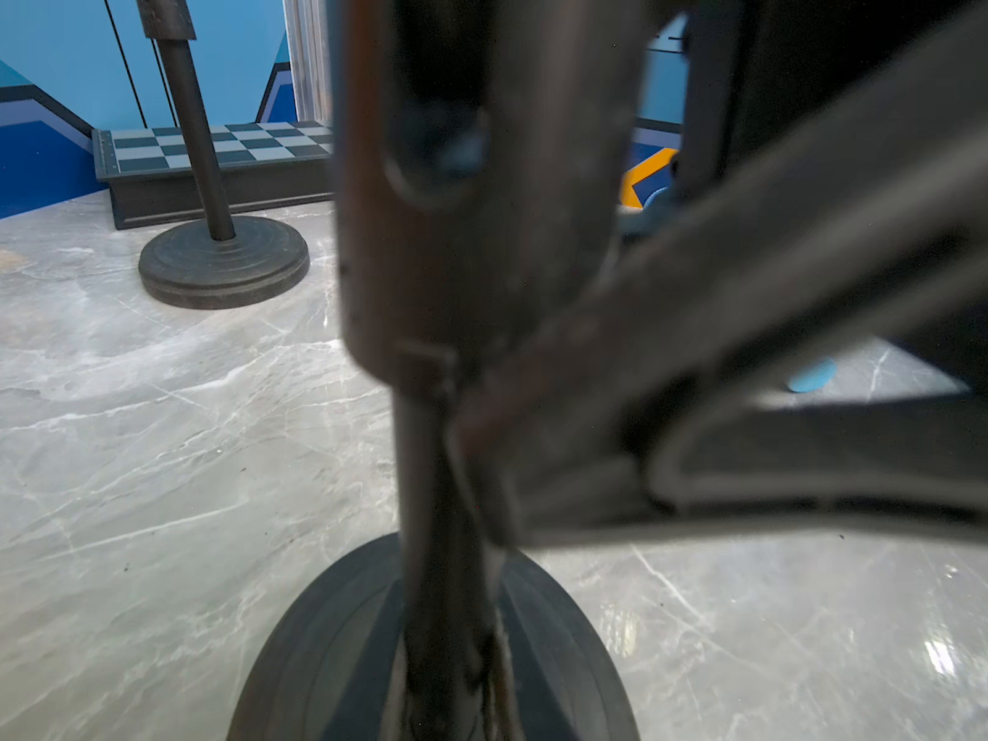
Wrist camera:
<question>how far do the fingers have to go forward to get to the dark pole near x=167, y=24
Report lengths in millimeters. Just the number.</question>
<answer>217</answer>
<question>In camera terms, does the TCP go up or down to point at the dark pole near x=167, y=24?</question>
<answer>up</answer>
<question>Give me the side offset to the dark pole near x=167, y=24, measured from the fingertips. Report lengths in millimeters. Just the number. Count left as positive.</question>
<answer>153</answer>
